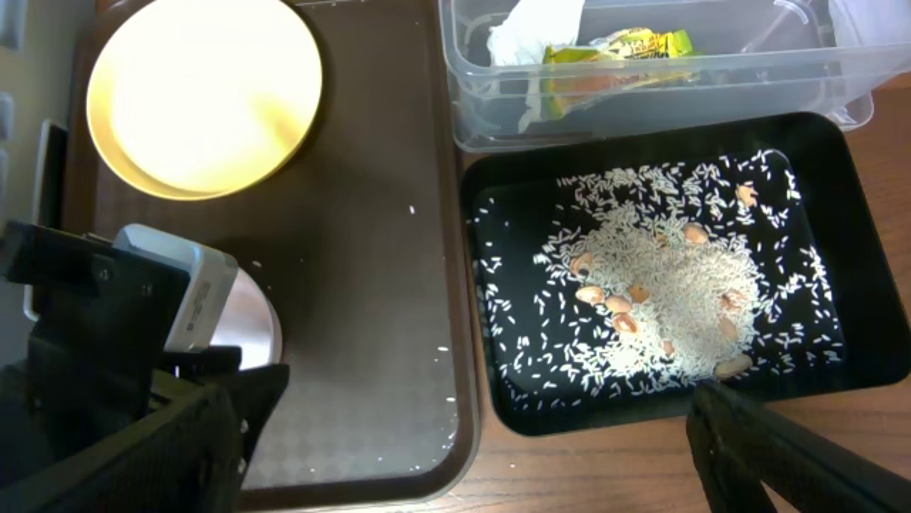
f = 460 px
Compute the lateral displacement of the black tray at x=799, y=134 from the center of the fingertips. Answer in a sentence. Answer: Measured sideways from the fingers, the position of the black tray at x=799, y=134 is 0.253 meters to the right.
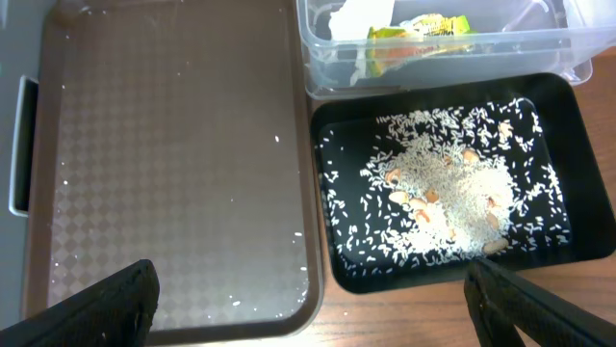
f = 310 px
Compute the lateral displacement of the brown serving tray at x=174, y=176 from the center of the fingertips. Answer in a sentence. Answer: Measured sideways from the fingers, the position of the brown serving tray at x=174, y=176 is 0.144 meters to the left.
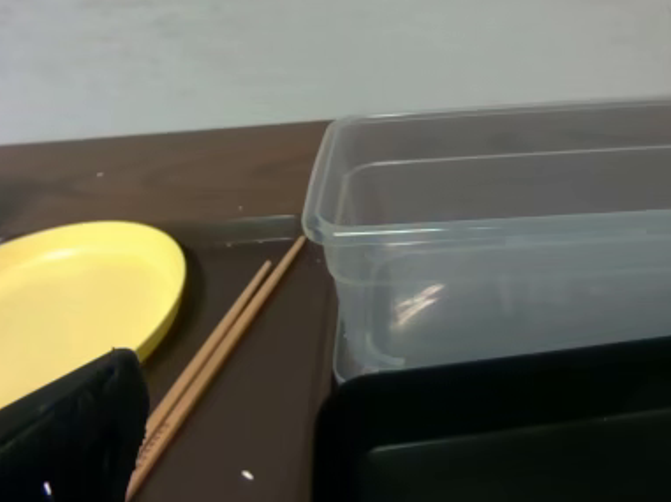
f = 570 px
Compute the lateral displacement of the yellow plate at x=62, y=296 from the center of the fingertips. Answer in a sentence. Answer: Measured sideways from the fingers, the position of the yellow plate at x=62, y=296 is 0.242 meters to the left.
